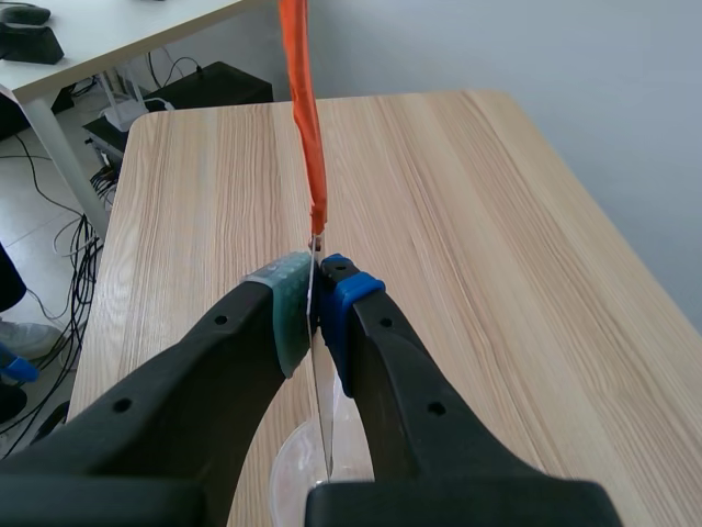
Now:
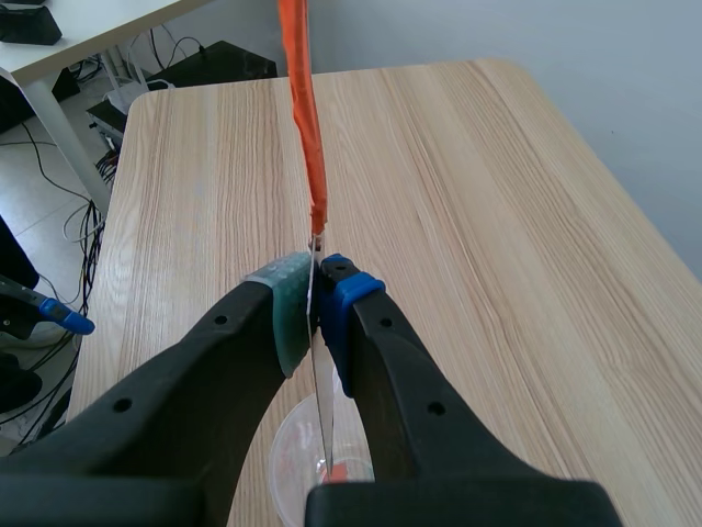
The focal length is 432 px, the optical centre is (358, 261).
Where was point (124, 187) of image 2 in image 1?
[123, 207]
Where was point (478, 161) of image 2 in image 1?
[470, 189]
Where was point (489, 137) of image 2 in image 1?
[481, 165]
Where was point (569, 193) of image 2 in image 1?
[557, 221]
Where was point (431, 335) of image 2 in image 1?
hidden
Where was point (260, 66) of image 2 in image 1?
[257, 87]
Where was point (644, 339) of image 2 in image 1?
[628, 365]
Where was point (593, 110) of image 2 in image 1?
[580, 139]
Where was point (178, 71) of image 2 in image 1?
[175, 91]
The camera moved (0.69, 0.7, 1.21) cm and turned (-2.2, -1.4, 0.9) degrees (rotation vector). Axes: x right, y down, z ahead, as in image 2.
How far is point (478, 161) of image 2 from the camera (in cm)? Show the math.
Match in image 1: (470, 189)
Lens distortion: small
Corrected for the turn = (470, 189) rotated by (2.2, 1.4, -0.9) degrees = (481, 169)
Disparity in y = 169 - 161 = 8 px, too small to triangulate
Depth by eye: about 53.9 cm
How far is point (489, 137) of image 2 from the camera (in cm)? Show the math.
Match in image 1: (481, 165)
Lens distortion: small
Corrected for the turn = (481, 165) rotated by (2.2, 1.4, -0.9) degrees = (492, 145)
Disparity in y = 145 - 137 = 8 px, too small to triangulate
Depth by eye: about 57.0 cm
